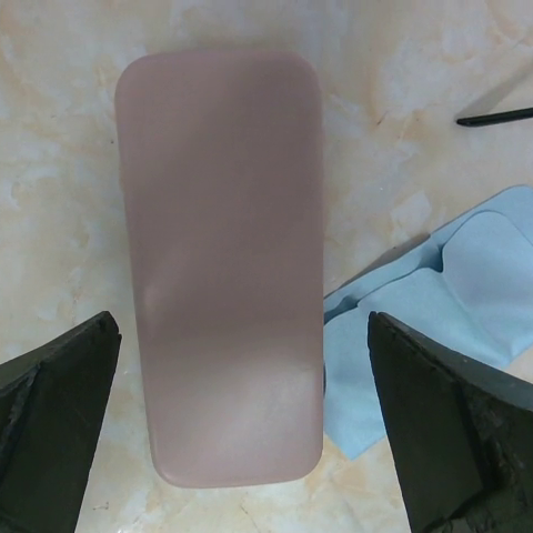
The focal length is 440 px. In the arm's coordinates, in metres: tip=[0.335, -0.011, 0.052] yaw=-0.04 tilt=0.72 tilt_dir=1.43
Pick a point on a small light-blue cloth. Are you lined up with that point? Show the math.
Small light-blue cloth: at (490, 283)
Where the gripper would land, going straight down: (241, 317)
Error right in the image ≈ 0.108 m
Error up in the image ≈ 0.005 m
Image right, in the arm's axes = (cos(yaw), sin(yaw)) = (cos(-0.04), sin(-0.04)) = (0.999, -0.040)
Image up, in the arm's axes = (-sin(yaw), cos(yaw)) = (0.040, 0.999)
Move = error right × image right + error up × image up = 0.108 × (0.999, -0.040) + 0.005 × (0.040, 0.999) = (0.108, 0.001) m
Target = tip + move = (0.335, -0.011) + (0.108, 0.001) = (0.443, -0.010) m
Length of the move = √(0.108² + 0.001²) = 0.108 m
Lined up (within 0.02 m)? 0.108 ≥ 0.02, so no
